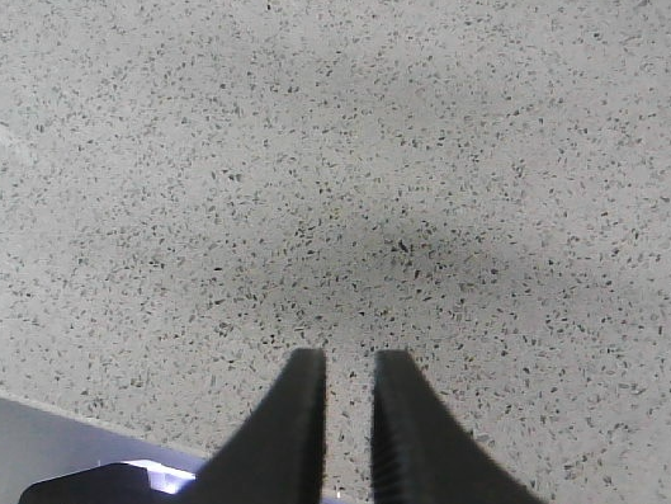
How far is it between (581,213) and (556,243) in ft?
0.06

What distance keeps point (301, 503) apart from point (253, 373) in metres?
0.19

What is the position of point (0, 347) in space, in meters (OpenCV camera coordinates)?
(-0.142, 0.040, 0.271)

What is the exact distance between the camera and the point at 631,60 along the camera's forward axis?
0.933 feet

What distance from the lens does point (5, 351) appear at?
27.1 centimetres

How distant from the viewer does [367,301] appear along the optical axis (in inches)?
10.32

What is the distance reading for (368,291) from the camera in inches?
10.38

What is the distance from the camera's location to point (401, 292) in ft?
0.86

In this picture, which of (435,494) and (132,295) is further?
(132,295)

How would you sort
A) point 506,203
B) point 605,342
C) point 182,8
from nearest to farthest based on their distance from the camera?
point 605,342
point 506,203
point 182,8

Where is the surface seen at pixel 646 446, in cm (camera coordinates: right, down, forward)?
(11.7, 7.3, 23.6)

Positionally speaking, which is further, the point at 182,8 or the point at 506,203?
the point at 182,8

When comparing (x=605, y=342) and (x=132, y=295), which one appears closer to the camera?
(x=605, y=342)

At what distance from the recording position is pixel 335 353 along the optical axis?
0.843 ft

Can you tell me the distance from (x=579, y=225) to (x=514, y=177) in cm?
3.4

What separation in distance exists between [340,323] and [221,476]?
18.8 centimetres

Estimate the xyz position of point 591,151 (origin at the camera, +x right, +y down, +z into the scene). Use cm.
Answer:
(11.3, -4.4, 27.3)

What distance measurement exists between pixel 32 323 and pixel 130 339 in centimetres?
4.4

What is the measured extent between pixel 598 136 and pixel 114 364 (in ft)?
0.76

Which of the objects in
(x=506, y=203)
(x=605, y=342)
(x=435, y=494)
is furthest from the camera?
(x=506, y=203)

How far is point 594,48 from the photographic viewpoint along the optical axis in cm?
28.8

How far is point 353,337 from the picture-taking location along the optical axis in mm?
258

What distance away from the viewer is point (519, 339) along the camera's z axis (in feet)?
0.83
